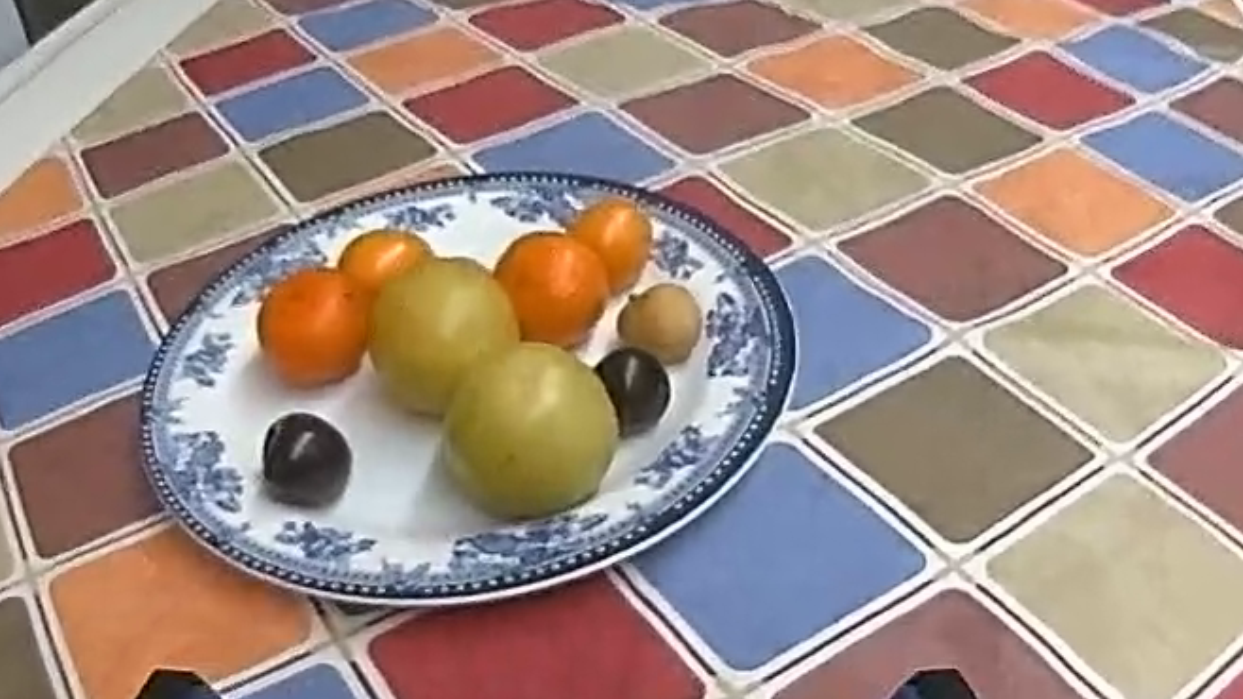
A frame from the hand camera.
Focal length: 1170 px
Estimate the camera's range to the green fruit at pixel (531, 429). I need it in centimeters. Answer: 31.6 cm
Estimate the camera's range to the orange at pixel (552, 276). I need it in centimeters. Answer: 37.7 cm
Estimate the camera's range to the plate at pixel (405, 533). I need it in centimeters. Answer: 33.1 cm
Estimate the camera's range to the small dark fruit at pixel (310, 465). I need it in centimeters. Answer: 33.5 cm
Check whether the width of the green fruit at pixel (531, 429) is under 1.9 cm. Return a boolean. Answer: false
